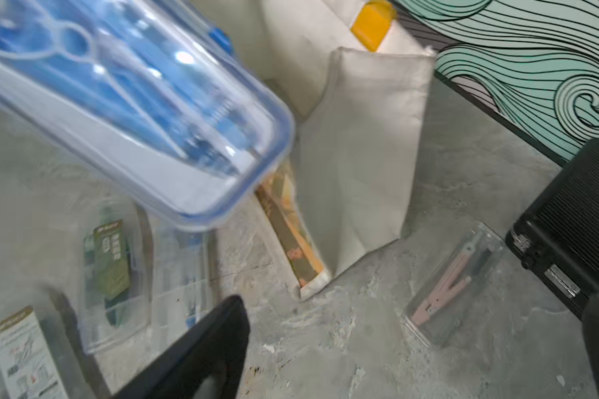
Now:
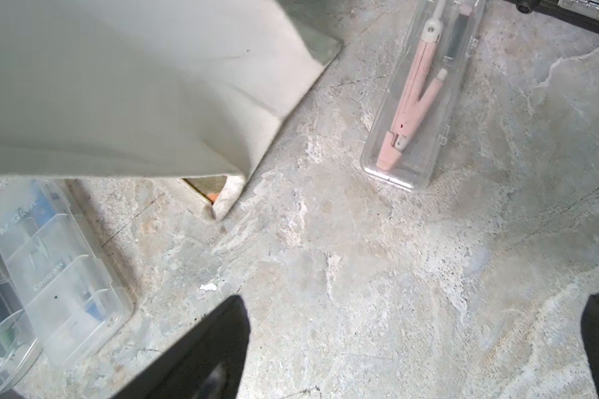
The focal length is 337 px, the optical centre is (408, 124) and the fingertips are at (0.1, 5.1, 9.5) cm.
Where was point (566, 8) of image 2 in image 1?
[548, 278]
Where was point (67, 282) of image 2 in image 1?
[186, 294]
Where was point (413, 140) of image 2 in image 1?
[439, 313]
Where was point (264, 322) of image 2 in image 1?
[297, 396]
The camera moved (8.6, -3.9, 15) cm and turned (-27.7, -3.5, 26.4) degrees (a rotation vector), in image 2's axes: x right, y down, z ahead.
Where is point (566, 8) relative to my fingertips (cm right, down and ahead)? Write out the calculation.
Same point in image 1: (548, 278)
Lens distortion: small, but non-square pixels can throw off triangulation
Depth by eye ≈ 22.0 cm
Right of the camera ≈ 10.3 cm
Down from the camera ≈ -7.0 cm
Offset = (right, down, depth) - fingertips = (10.3, -7.0, 22.0) - (0.1, 5.1, 9.5) = (10.2, -12.1, 12.5) cm
Between the fingers? no
